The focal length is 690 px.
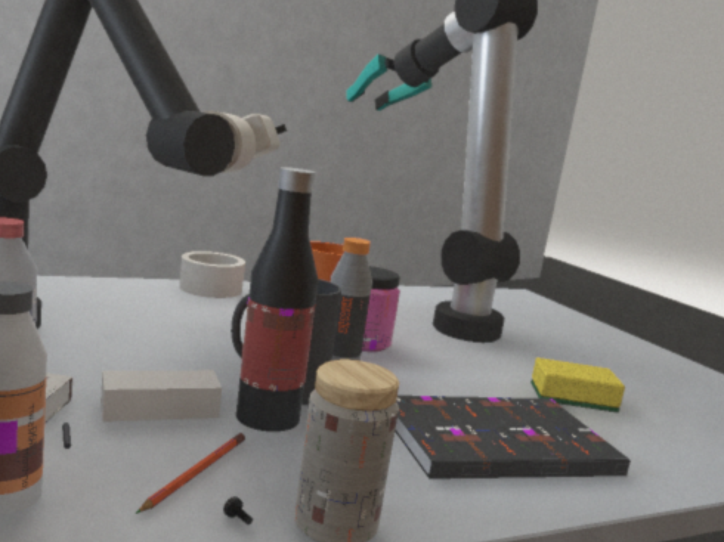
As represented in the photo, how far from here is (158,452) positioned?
21.41 inches

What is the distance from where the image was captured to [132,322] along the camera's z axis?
84.2 centimetres

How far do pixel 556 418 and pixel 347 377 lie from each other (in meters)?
0.333

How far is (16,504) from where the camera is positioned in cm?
44.0

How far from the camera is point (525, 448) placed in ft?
2.022

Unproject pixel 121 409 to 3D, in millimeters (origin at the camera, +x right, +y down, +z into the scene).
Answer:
(-207, 120, 584)

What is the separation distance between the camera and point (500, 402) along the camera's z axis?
28.22 inches

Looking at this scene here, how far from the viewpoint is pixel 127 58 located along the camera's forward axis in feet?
2.198

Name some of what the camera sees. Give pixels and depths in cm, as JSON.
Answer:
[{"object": "sponge", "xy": [578, 384], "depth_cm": 77.8}, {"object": "pencil", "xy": [191, 473], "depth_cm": 50.8}, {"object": "block", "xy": [160, 395], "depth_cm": 59.4}]

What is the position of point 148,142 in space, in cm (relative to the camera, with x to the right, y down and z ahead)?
(-20.4, -12.3, 65.6)

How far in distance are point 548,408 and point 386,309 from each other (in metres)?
0.232

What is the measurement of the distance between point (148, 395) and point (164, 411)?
0.072 feet

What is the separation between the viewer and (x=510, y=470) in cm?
59.0

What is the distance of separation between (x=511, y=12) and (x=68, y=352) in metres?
0.700

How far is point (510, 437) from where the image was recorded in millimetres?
634
